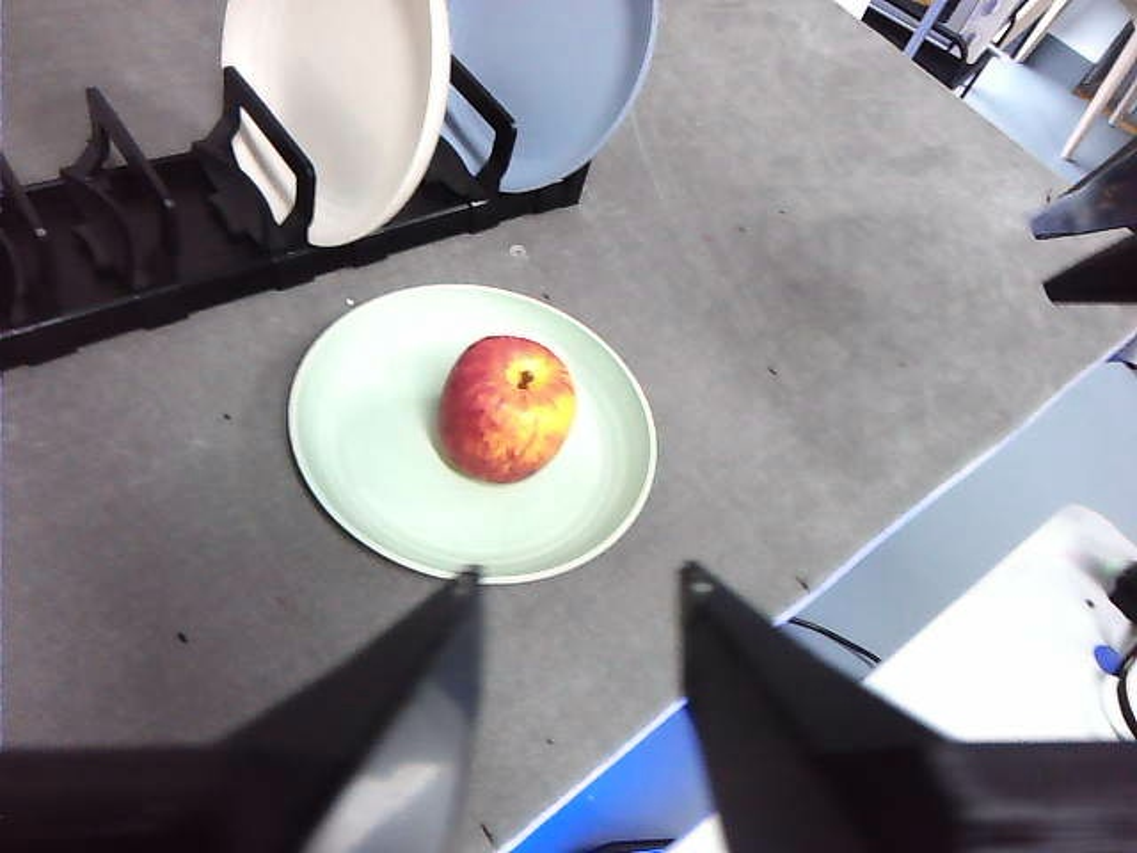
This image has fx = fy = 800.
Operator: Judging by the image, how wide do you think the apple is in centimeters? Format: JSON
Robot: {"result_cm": 6.9}
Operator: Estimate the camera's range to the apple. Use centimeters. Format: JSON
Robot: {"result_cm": 40.9}
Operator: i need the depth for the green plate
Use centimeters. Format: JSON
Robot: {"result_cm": 46.1}
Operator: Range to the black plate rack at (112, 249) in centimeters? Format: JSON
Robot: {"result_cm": 45.2}
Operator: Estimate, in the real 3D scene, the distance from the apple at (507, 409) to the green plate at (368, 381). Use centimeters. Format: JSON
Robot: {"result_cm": 10.0}
